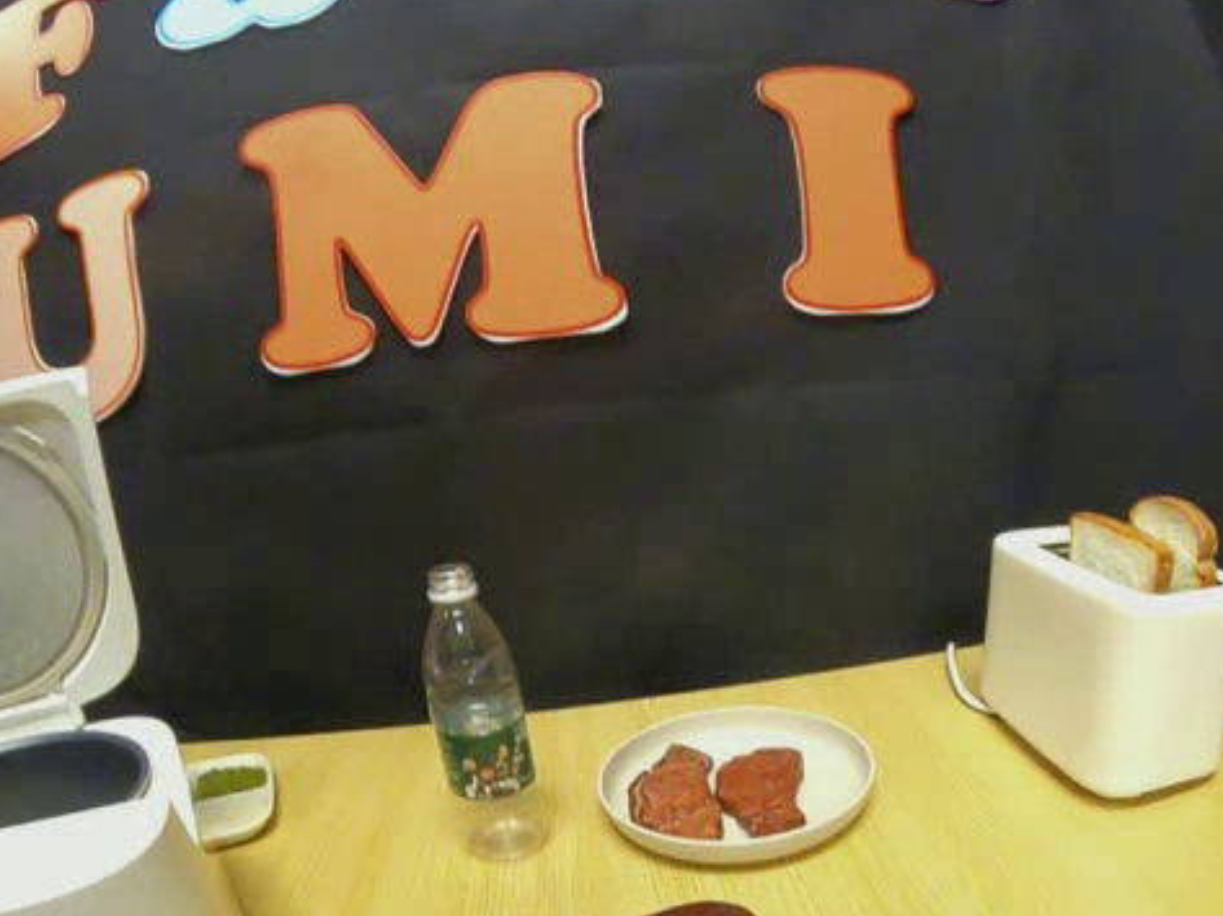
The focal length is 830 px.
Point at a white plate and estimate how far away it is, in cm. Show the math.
Location: (720, 730)
Edges: (598, 785), (870, 785)
Apparent span = 870 - 598 = 272 px
Actual span ≈ 20.2 cm
Distance from the camera = focal length * actual span / apparent span = 830 * 20.2 / 272 = 61.6 cm
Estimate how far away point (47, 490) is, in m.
0.419
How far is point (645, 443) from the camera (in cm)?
79.4
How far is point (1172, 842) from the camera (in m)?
0.411
